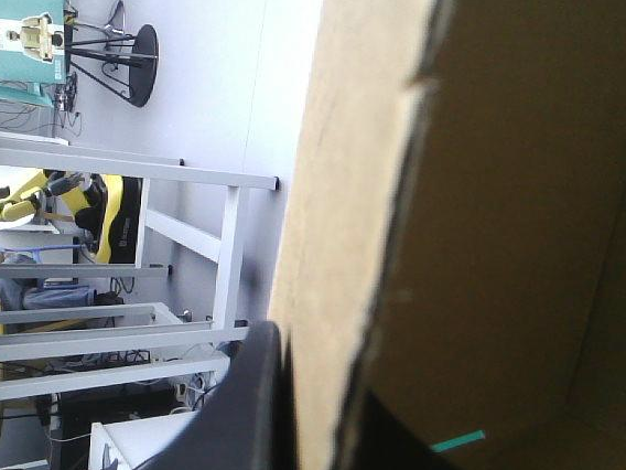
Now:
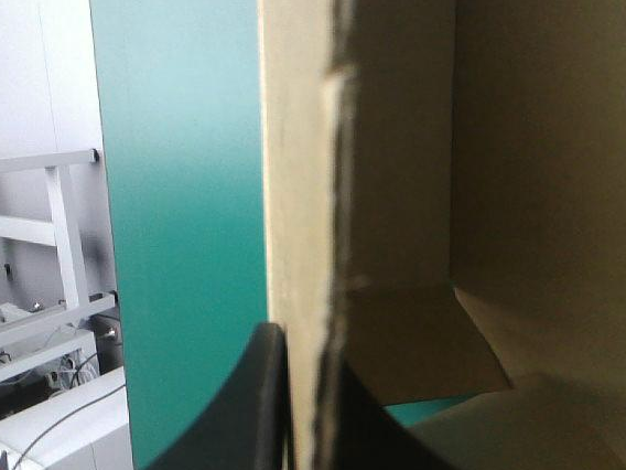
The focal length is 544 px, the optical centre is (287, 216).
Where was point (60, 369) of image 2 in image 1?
[189, 384]
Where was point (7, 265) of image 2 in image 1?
[170, 266]
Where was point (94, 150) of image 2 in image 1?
[276, 178]
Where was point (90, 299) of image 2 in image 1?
[235, 324]
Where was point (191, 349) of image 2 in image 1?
out of view
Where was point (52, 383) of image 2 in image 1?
[178, 395]
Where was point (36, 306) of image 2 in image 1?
[185, 312]
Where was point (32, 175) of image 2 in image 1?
[215, 191]
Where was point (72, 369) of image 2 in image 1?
[200, 389]
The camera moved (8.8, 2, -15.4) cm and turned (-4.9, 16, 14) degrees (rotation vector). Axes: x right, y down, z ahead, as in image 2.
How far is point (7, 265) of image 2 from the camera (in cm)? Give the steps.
Match in image 1: (170, 266)
Lens distortion: small
Without the rotation = (170, 266) rotated by (4.9, -16, -14) degrees = (11, 271)
Shift in y = 271 - 265 = 6 px, too small to triangulate
Estimated depth ~ 269.2 cm
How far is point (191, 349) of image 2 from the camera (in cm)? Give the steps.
Match in image 1: out of view, so can't triangulate
Estimated depth ~ 52.6 cm
